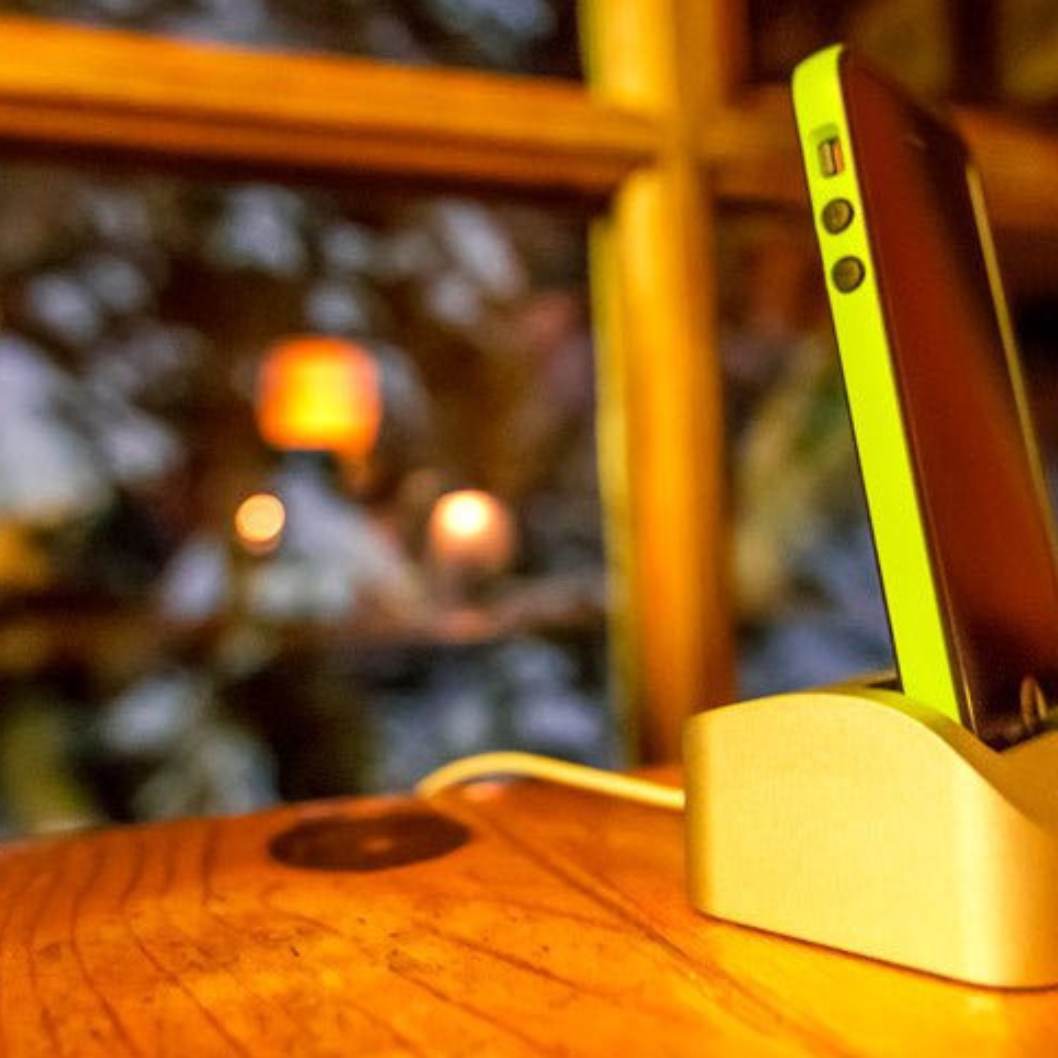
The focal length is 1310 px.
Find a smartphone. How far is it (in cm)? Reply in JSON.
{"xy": [938, 408], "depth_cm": 22.0}
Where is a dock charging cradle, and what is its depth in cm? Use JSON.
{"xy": [936, 826], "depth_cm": 18.7}
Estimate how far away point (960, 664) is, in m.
0.204
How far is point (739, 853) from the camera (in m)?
0.208
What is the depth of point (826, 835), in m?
0.198
